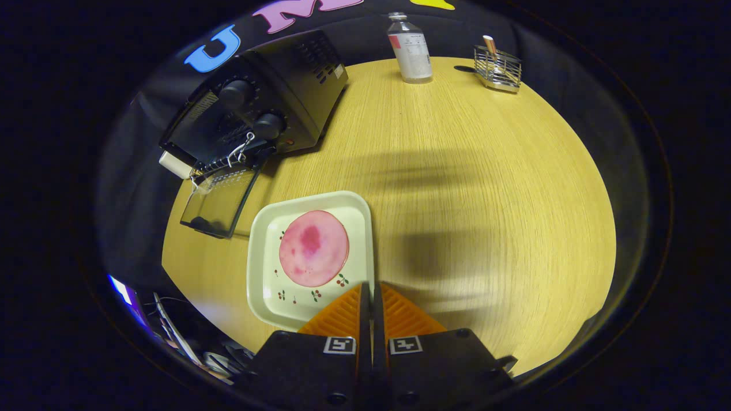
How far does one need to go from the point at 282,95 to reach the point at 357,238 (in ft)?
0.618

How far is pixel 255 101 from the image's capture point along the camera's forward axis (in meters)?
0.146

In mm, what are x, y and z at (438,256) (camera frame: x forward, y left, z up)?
(140, -59, -47)

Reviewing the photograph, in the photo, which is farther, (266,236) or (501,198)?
(266,236)

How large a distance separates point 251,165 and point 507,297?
1.129 feet

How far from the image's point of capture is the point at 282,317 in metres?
0.151

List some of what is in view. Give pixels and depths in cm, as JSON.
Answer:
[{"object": "toaster oven", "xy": [266, 107], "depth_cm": 15.9}, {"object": "pink round food", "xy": [313, 247], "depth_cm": 17.8}, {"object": "cream tray", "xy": [261, 268], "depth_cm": 18.8}, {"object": "desk", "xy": [485, 188], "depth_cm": 15.1}]

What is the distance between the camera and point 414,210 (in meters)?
0.167

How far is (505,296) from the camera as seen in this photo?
3.97 inches

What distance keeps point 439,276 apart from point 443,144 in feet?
0.521

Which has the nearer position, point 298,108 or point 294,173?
point 298,108

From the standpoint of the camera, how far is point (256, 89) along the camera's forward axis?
131 mm

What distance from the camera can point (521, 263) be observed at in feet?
0.355

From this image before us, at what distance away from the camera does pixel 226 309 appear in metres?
0.192

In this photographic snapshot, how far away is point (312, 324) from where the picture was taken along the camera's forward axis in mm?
80

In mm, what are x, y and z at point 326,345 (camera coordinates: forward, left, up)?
(56, 17, -66)

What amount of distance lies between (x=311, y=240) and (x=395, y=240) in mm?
84
